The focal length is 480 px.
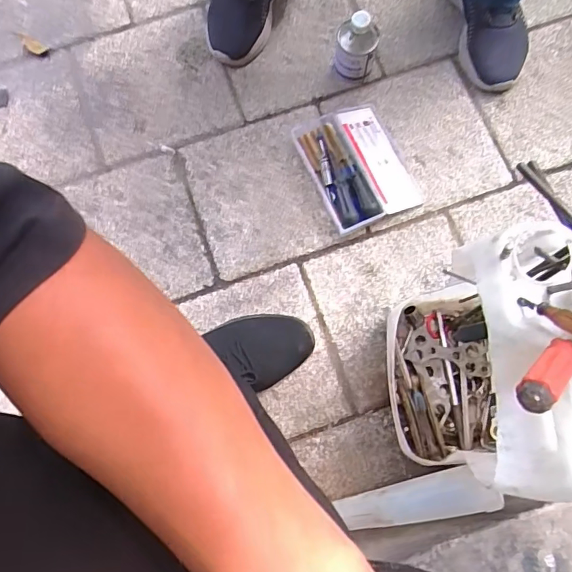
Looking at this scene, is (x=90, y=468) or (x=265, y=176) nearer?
(x=90, y=468)

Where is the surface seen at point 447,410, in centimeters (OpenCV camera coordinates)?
(22.6, 17.5, 67.2)

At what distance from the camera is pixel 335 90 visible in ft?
2.71

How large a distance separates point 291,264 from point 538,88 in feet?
1.69

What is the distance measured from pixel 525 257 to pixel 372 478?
377 millimetres

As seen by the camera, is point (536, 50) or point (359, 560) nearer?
point (359, 560)

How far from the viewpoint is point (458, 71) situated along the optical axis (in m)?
0.82

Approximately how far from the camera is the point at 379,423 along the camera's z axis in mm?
698

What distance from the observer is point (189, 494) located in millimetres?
201

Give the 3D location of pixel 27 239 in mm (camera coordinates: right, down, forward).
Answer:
(-105, -19, 195)

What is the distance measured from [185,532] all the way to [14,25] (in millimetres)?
945

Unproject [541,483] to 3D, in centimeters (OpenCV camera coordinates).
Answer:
(19.9, 15.4, 37.5)

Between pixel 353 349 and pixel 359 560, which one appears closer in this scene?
pixel 359 560

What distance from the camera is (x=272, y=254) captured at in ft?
2.48

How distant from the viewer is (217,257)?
0.76m

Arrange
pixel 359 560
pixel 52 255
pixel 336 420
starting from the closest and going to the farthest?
pixel 52 255 < pixel 359 560 < pixel 336 420

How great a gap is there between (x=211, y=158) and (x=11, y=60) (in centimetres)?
39.2

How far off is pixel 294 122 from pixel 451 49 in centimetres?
30.6

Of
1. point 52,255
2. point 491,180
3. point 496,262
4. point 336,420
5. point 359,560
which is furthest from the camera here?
point 491,180

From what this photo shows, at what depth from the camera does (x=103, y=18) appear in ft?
2.77

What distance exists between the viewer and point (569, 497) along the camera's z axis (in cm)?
36.3

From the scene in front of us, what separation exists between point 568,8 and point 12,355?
1.02m

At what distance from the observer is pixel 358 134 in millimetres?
784
